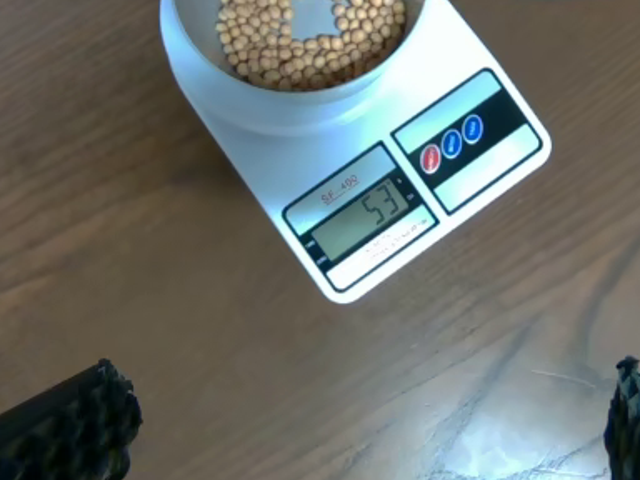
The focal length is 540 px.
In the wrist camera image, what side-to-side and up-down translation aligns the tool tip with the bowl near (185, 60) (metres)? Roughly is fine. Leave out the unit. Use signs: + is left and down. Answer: [+0.09, -0.02]
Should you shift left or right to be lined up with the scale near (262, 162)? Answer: left
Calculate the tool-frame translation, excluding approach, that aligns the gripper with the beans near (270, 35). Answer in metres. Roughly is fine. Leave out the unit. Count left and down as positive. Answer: [+0.05, -0.03]
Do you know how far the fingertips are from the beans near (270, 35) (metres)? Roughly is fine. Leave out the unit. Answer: 0.23
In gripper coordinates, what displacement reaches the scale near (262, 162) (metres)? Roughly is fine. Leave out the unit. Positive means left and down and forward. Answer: [+0.06, +0.03, +0.20]
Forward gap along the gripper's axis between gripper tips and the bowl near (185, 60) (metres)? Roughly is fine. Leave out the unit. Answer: 0.19
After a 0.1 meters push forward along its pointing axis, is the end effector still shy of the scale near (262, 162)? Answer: yes
